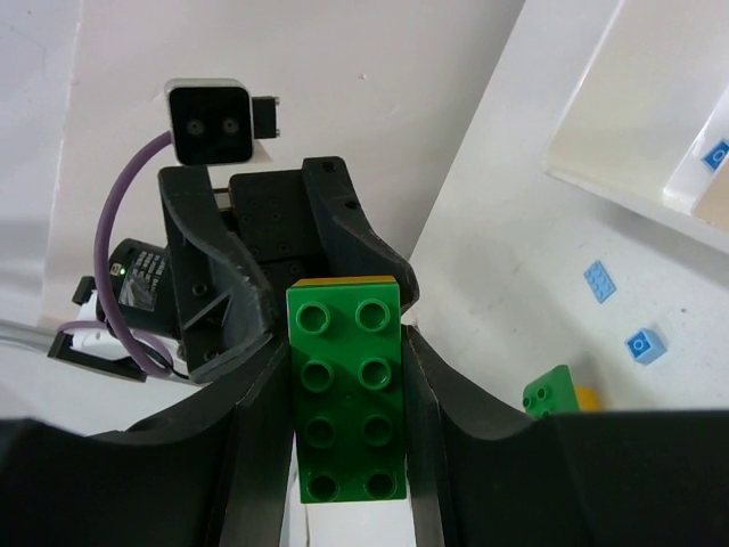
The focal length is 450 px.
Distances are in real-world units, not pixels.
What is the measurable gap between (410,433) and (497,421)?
0.133 ft

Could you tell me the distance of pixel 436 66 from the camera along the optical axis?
0.69 m

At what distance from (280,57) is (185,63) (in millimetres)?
135

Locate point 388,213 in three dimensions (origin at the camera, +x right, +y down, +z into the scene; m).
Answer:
(0.039, -0.110, 0.784)

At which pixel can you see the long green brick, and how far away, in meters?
[344, 389], 0.127 meters

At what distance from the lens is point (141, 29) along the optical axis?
60.6cm

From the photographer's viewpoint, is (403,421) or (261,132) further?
(261,132)

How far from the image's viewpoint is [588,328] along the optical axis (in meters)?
0.34

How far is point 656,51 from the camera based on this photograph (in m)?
0.27

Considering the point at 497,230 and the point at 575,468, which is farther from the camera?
the point at 497,230

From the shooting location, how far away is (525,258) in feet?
1.43

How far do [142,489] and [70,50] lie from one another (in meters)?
0.76

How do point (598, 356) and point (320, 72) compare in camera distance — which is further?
point (320, 72)

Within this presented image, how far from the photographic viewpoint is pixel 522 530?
4.2 cm

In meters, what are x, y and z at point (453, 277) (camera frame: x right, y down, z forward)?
(0.110, 0.001, 0.571)

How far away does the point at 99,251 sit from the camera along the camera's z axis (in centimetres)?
26.0

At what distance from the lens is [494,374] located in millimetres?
430

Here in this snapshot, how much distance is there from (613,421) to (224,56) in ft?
2.37
